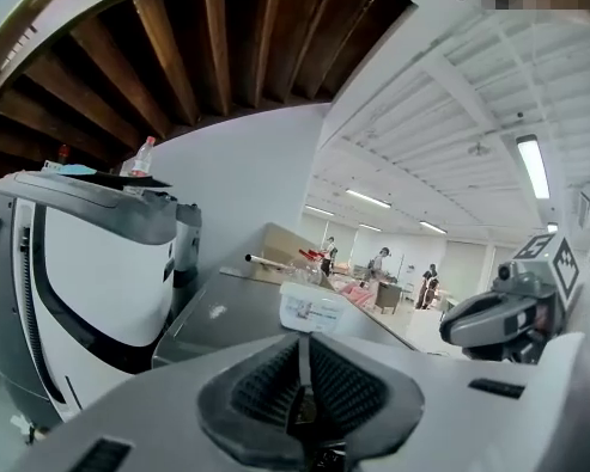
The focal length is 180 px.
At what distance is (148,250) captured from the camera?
0.390 meters

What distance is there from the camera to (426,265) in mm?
4633

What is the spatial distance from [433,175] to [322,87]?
2.249m

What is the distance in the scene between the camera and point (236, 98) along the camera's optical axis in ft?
4.318

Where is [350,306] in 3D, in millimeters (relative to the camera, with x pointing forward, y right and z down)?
(691, 225, 290)

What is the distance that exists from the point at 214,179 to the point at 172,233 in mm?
1039

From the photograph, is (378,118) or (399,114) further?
(378,118)

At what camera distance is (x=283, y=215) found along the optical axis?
171.8 centimetres

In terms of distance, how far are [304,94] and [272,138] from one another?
1.805 feet

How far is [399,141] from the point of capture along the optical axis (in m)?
2.024

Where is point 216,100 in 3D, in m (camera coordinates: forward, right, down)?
(1.166, -0.623, -1.061)

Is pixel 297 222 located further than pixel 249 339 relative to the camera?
Yes

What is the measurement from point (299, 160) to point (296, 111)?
1.694 feet

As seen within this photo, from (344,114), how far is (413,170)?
1.776m

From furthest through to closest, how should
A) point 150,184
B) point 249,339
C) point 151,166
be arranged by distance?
point 151,166, point 150,184, point 249,339

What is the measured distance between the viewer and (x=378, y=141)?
2200mm

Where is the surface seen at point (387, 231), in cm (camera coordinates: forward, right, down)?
(522.8, 286.1, -15.6)

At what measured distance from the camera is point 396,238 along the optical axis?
5173 mm

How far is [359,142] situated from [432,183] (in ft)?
5.260

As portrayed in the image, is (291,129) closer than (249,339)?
No

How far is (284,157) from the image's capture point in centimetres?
164.2

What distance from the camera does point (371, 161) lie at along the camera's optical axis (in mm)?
2552

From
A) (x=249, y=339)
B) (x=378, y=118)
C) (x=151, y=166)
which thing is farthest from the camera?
(x=378, y=118)
